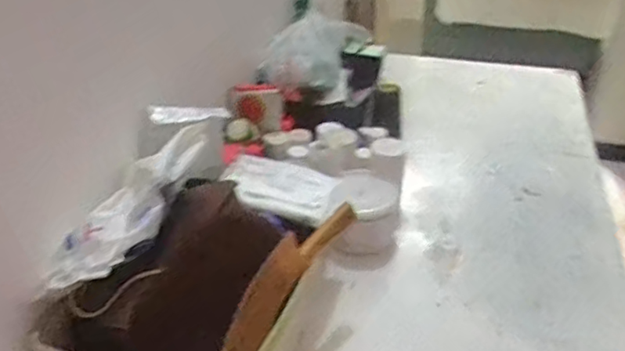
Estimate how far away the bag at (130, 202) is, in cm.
57.9
